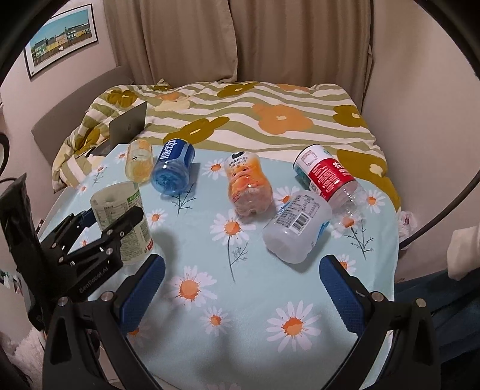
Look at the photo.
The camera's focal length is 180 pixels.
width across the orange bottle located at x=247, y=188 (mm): 54
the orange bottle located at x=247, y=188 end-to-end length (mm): 96
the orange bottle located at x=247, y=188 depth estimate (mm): 227
